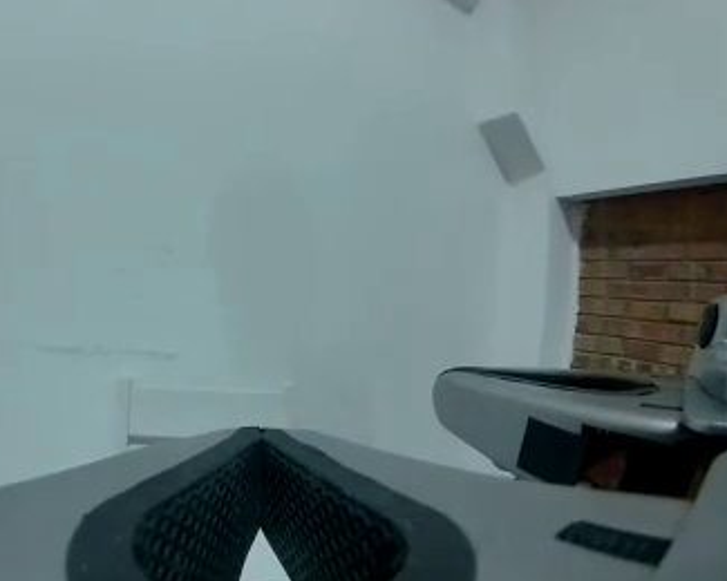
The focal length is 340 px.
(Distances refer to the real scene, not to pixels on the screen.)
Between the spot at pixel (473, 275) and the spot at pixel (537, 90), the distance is 25in.
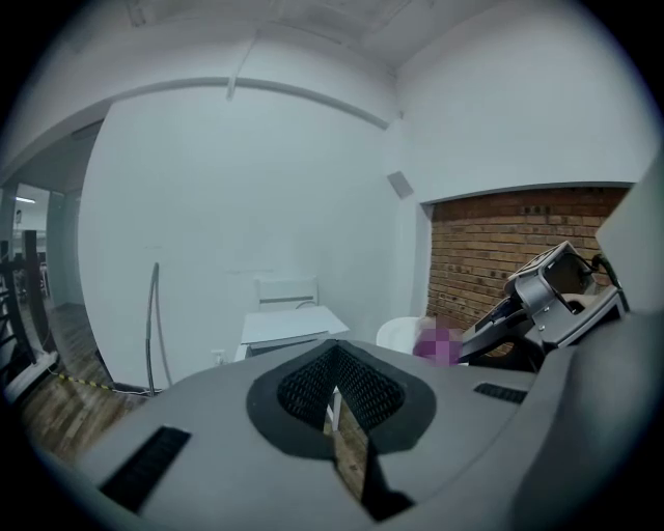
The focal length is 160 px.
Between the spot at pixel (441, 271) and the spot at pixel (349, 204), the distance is 35in.
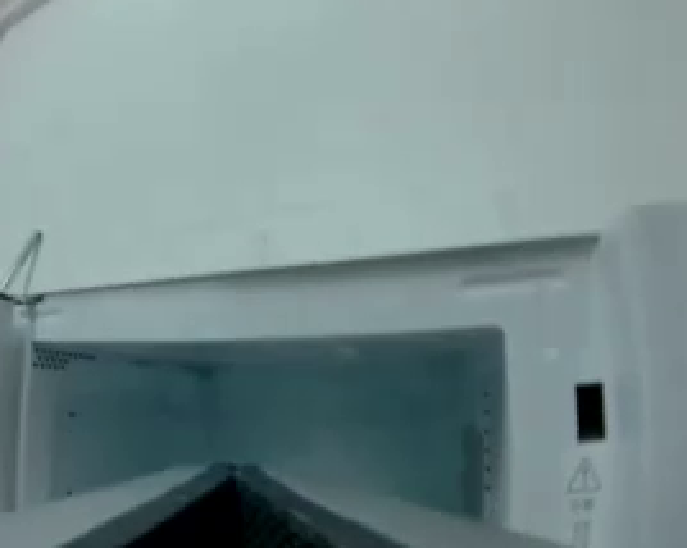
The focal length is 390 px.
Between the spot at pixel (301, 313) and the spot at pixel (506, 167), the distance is 18in.
